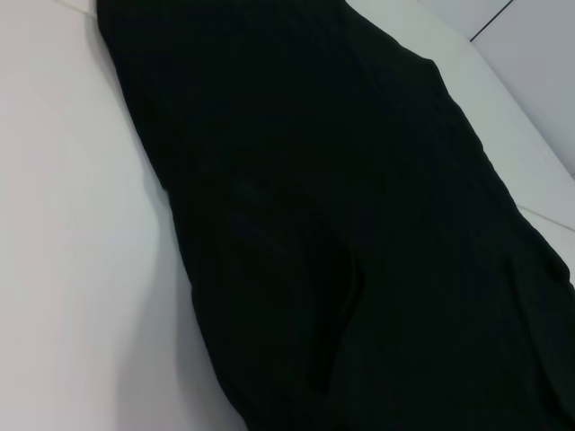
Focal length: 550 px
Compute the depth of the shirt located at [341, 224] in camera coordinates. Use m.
0.365 m
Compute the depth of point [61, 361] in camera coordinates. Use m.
0.196 m
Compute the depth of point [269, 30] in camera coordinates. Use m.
0.500 m
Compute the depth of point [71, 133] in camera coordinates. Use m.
0.268 m
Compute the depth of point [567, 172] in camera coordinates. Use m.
0.973 m
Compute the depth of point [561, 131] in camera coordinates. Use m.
1.011 m
